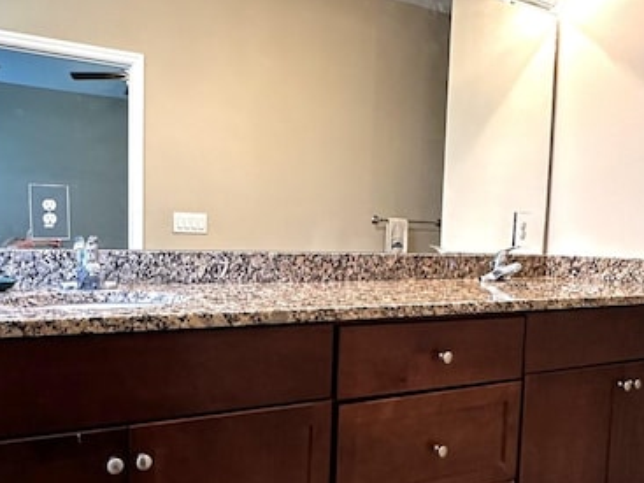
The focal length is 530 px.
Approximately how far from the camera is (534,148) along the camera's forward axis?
2.36m

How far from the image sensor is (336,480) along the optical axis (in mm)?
1122

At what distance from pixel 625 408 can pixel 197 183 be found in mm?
1455

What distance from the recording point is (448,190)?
217 cm

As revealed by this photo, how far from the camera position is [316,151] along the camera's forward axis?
1865mm

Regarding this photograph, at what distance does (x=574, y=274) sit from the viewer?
2.25 m

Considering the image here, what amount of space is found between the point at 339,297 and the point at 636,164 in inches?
54.6

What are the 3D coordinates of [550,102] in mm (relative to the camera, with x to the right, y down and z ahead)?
(918, -559, 2363)

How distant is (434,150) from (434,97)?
7.9 inches

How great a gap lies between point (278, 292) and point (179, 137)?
589 mm

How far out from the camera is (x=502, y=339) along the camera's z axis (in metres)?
1.39

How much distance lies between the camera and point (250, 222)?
5.56 ft

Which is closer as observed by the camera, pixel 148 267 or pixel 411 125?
pixel 148 267

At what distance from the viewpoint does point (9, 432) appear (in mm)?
803

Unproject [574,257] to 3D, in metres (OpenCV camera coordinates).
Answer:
(0.99, 0.07, 2.26)

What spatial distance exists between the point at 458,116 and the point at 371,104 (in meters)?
0.43

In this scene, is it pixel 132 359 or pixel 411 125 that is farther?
pixel 411 125

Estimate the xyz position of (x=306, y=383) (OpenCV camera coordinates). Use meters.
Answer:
(-0.04, 0.29, 1.08)

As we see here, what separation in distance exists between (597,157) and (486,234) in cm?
49

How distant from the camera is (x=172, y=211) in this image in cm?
157

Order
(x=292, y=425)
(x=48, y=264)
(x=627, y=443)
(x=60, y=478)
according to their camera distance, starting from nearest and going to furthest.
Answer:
1. (x=60, y=478)
2. (x=292, y=425)
3. (x=48, y=264)
4. (x=627, y=443)

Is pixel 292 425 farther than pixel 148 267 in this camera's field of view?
No

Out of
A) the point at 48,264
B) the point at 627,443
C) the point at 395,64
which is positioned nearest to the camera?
the point at 48,264
